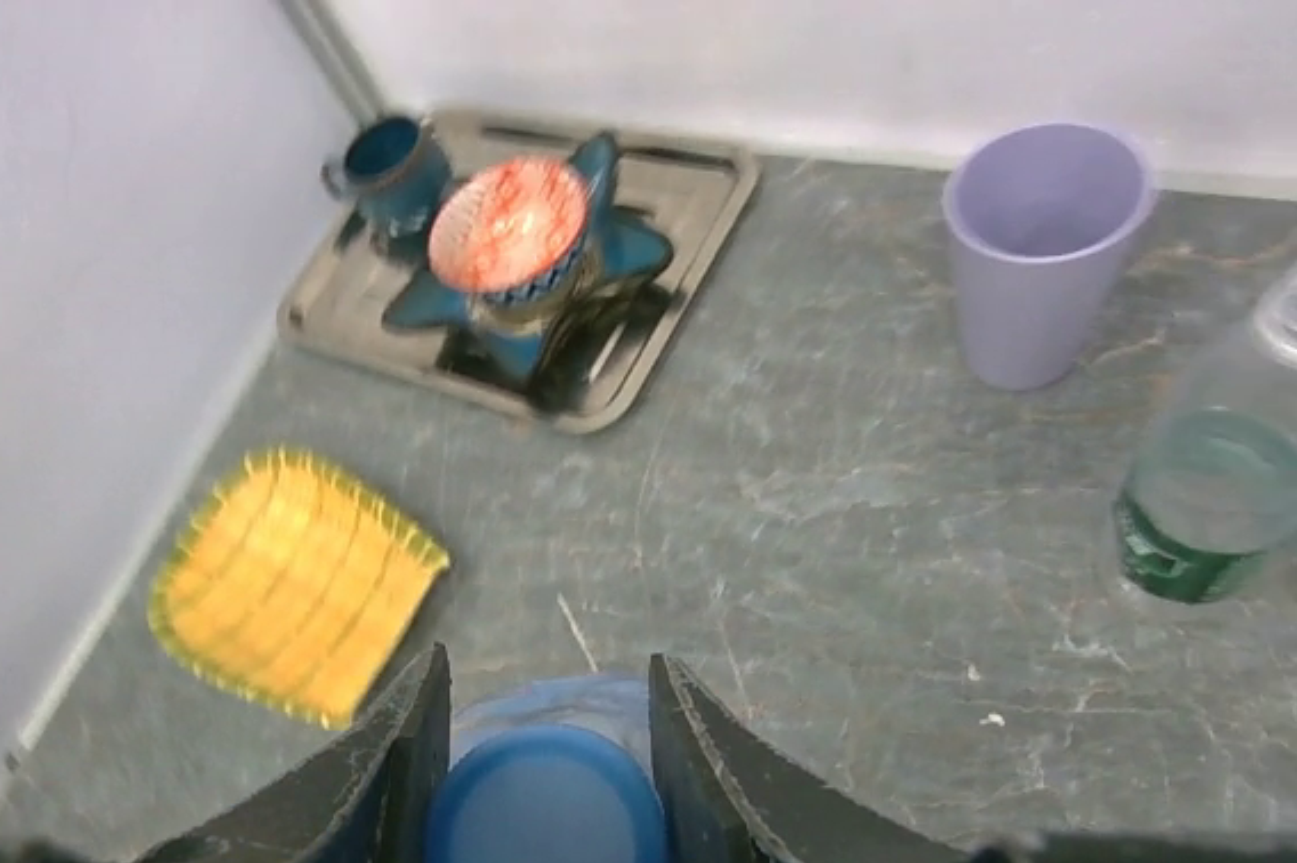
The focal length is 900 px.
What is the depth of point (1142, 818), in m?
0.409
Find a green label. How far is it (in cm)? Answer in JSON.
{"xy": [1174, 571], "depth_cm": 37.5}
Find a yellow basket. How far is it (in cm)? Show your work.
Pixel: (291, 587)
Edges: (228, 688), (357, 480)
Apparent size = √((357 - 228)² + (688 - 480)²) = 245 px
Actual size ≈ 16.1 cm
Distance from the camera = focal length · actual size / apparent size = 900 · 16.1 / 245 = 59.1 cm
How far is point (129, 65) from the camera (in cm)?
65.6
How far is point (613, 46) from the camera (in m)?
0.666
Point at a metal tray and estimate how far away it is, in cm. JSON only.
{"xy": [688, 183], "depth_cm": 66.4}
